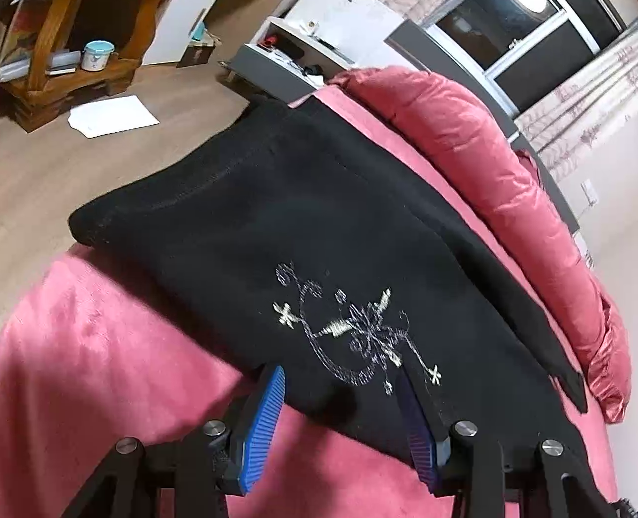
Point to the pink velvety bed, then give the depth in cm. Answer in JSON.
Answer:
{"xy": [98, 364], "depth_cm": 8.7}

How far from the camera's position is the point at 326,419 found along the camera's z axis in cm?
12.5

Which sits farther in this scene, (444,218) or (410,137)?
(410,137)

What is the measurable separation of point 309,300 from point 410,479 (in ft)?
0.375

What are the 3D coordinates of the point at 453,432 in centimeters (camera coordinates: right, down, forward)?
(3.6, 4.7, 6.7)

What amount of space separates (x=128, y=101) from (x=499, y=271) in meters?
1.251

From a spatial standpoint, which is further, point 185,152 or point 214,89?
point 214,89

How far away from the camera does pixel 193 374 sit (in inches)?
4.25

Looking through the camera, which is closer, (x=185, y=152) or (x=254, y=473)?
(x=254, y=473)

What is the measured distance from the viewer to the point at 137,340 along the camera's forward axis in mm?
103

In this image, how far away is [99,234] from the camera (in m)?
0.101

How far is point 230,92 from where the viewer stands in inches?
54.16

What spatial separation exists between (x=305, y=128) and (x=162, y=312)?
0.194 meters

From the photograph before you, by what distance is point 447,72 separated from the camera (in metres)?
1.386

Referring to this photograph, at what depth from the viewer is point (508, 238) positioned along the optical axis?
640 mm

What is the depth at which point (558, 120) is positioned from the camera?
1343 millimetres

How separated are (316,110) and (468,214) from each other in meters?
0.395

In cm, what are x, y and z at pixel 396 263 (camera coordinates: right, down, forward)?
(5.6, 0.3, 21.9)
